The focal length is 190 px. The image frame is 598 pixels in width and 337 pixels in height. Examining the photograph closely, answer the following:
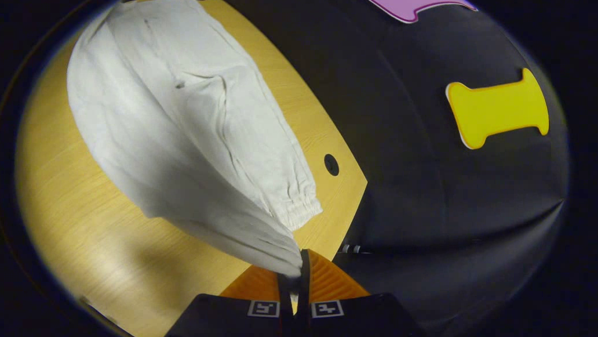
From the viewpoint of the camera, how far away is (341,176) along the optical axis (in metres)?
0.421

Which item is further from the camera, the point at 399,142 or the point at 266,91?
the point at 399,142

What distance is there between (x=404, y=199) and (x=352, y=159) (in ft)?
0.659

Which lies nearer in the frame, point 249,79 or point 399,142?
point 249,79

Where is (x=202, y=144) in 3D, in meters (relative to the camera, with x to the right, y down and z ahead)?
(-0.122, -0.035, 0.212)

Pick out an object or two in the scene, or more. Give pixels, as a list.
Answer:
- shadowed underside [181,189]

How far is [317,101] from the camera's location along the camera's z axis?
18.58 inches

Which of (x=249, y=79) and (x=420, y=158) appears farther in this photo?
(x=420, y=158)

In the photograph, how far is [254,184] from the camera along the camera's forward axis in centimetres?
25.3

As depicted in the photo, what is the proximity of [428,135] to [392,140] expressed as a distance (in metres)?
0.095

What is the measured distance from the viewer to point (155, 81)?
17.1cm

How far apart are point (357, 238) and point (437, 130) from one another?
44.7cm

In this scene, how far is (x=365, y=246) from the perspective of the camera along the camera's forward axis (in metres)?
0.535

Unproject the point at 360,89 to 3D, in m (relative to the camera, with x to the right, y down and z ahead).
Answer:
(0.143, -0.207, 0.382)

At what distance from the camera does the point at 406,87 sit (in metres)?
0.309

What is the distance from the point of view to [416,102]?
314 mm

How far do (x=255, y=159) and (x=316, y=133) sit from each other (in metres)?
0.190

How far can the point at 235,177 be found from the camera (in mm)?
235
